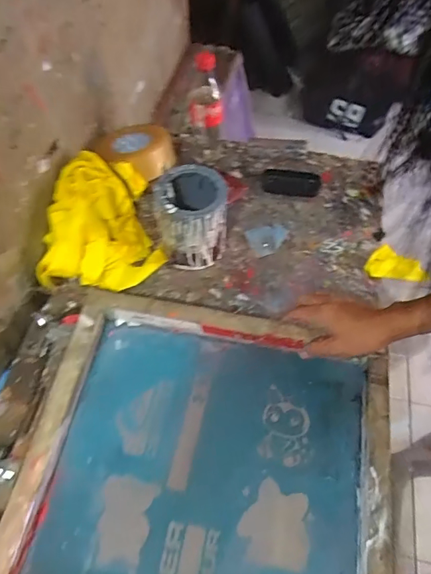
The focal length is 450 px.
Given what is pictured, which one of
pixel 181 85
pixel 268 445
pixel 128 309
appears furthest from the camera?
pixel 181 85

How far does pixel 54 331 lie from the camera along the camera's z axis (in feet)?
2.16

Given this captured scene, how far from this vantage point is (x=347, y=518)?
567 mm

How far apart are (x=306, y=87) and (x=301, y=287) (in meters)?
1.15

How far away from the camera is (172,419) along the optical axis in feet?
2.07

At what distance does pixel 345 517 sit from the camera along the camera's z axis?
0.57 metres

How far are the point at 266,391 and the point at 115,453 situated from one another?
225 millimetres

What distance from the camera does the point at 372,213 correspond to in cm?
82.6

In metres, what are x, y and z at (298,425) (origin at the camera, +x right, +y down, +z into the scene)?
(0.115, 0.192, 0.623)

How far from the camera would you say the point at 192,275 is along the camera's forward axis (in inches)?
29.72

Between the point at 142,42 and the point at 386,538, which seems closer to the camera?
the point at 386,538

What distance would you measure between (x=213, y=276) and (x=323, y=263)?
0.19m

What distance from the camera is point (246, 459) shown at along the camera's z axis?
0.60 metres

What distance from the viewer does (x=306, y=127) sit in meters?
1.69

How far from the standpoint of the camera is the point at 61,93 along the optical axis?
68.1cm

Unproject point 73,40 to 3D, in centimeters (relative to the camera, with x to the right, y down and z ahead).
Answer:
(-21.6, -37.4, 68.4)

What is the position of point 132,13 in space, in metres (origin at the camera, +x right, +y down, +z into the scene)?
(-0.163, -0.542, 0.892)

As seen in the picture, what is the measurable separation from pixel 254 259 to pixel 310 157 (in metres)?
0.26

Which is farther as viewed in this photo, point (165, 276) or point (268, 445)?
point (165, 276)

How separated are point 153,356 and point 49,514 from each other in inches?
9.38

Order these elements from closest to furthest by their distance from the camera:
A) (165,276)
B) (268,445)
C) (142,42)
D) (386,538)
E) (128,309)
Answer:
(386,538) → (268,445) → (128,309) → (165,276) → (142,42)

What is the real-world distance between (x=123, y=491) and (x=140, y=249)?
378 millimetres

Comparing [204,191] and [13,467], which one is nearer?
[13,467]
